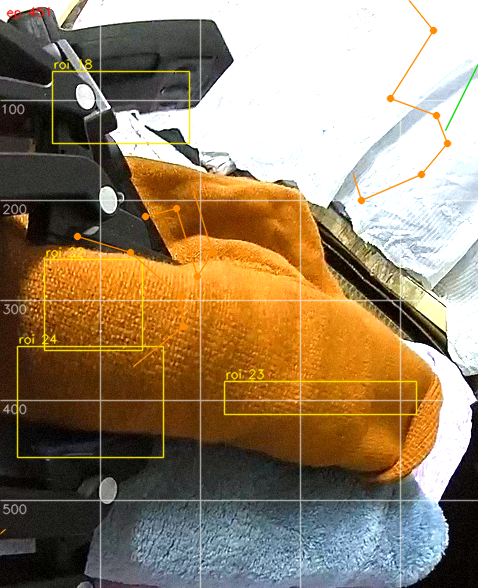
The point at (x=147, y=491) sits 93 millimetres from the camera.
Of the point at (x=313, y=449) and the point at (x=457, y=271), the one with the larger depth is the point at (x=457, y=271).
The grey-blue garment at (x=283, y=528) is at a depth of 99 millimetres.
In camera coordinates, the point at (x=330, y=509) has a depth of 105 millimetres.
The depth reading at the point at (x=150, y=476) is 95 millimetres.
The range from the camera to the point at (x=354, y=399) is 101 millimetres.
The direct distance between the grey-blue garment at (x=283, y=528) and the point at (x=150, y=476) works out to 47 millimetres.
